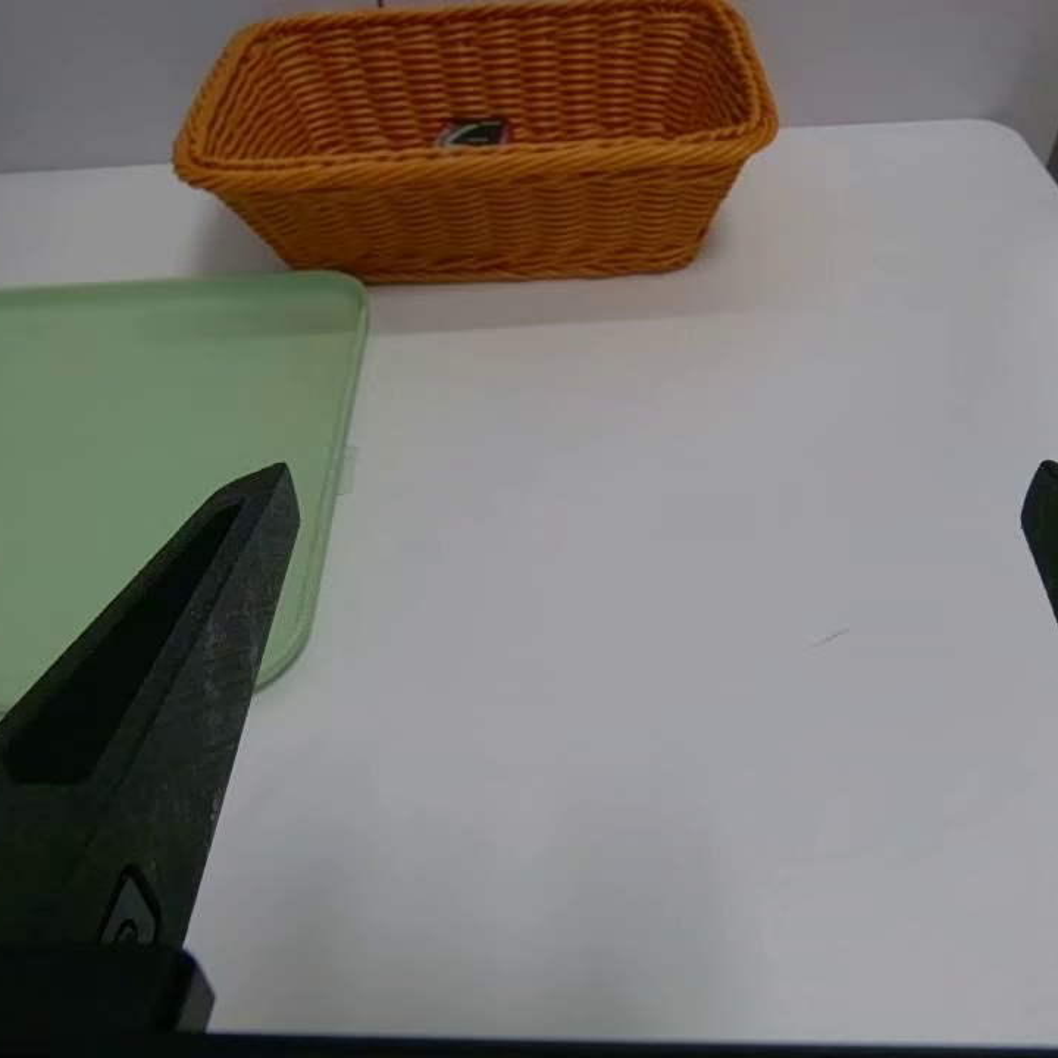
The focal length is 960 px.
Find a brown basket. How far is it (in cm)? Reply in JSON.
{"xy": [622, 85], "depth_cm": 57.8}
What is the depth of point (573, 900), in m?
0.294
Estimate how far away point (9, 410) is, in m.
0.457
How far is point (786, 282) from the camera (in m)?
0.506
